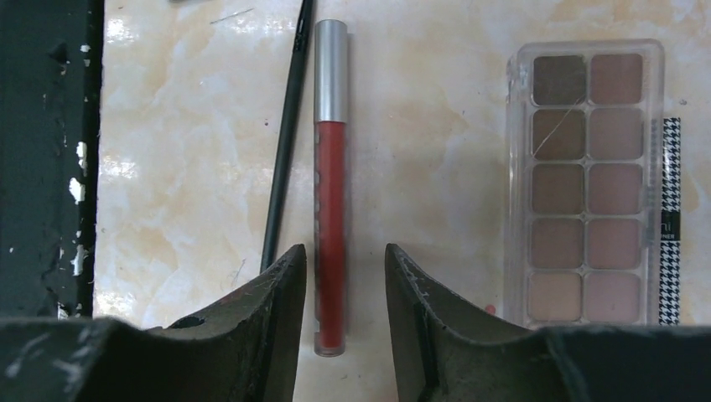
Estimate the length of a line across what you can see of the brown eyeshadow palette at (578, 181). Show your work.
Actual span ≈ 5.7 cm
Edges: (510, 180), (660, 184)
Span in the image = √((660 - 510)² + (184 - 180)²) = 150 px
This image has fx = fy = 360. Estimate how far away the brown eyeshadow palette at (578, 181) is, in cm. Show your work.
Depth = focal length · actual span / span in the image = 360 · 5.7 / 150 = 13.7 cm
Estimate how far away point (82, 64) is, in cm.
16.1
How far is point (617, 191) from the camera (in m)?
0.14
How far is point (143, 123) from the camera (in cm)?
16.1
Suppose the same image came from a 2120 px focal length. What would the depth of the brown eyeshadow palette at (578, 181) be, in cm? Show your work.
Depth = focal length · actual span / span in the image = 2120 · 5.7 / 150 = 80.6 cm
